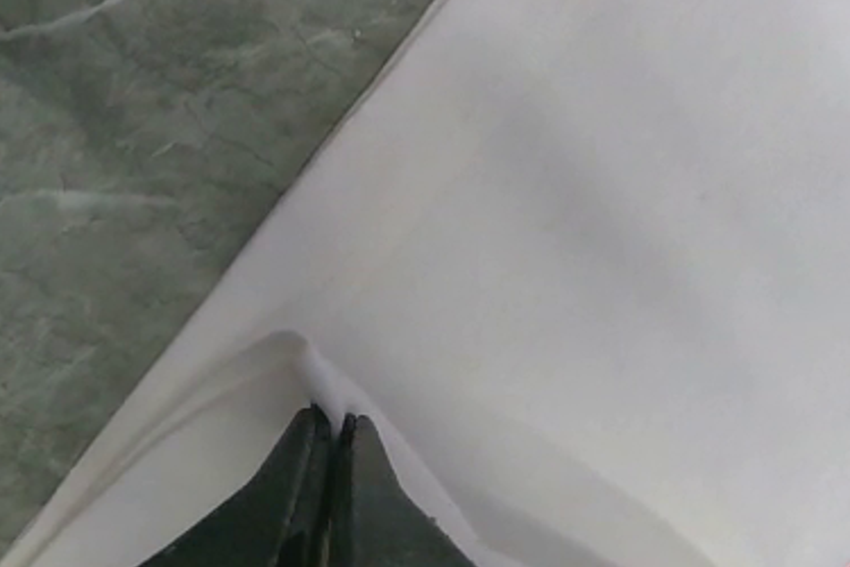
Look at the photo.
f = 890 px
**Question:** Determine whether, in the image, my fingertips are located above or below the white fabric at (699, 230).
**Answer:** below

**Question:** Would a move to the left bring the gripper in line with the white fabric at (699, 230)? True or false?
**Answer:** false

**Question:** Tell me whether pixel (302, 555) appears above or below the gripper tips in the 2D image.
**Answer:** below

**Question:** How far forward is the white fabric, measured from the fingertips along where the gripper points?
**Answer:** about 6.9 cm

